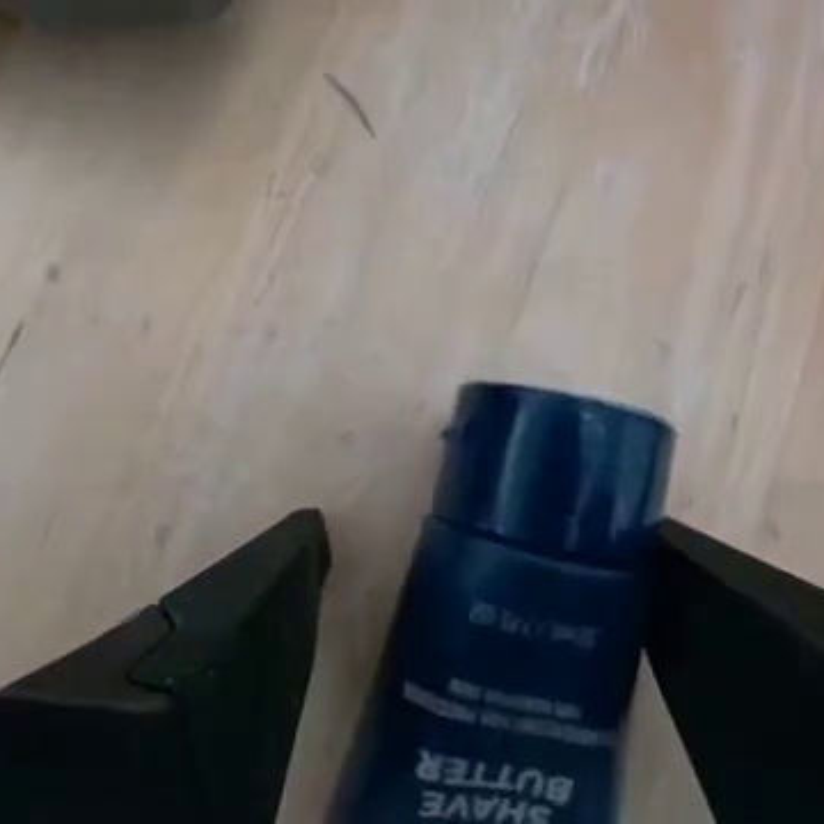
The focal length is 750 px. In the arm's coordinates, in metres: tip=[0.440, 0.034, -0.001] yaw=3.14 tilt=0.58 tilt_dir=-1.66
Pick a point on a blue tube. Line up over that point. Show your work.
Blue tube: at (523, 600)
Going straight down, the gripper lands at: (471, 542)
Gap right in the image ≈ 0.002 m
Gap up in the image ≈ -0.008 m
Image right, in the arm's axes = (cos(yaw), sin(yaw)) = (cos(3.14), sin(3.14)) = (-1.000, 0.002)
Image up, in the arm's axes = (-sin(yaw), cos(yaw)) = (-0.002, -1.000)
Move = gap right × image right + gap up × image up = 0.002 × (-1.000, 0.002) + (-0.008) × (-0.002, -1.000) = (-0.002, 0.008) m
New position = tip + move = (0.440, 0.034) + (-0.002, 0.008) = (0.438, 0.042) m
Length of the move = √((-0.002)² + 0.008²) = 0.008 m
Lined up to begin with (within 0.02 m)? 0.008 < 0.02, so yes
